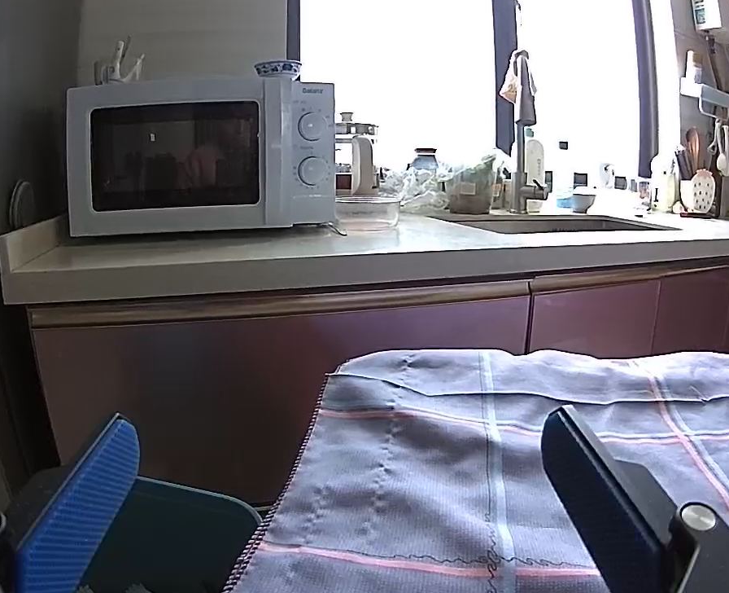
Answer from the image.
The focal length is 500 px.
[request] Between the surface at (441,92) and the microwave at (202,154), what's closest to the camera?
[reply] That's the microwave at (202,154).
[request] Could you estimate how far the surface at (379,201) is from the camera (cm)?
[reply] Roughly 94.0 cm.
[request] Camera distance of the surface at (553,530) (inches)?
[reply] 9.9 in or so.
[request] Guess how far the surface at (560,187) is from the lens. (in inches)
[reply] The surface at (560,187) sits about 54.3 in away.
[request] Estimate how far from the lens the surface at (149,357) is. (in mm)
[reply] It's roughly 595 mm from the lens.
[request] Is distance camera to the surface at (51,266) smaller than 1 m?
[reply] Yes
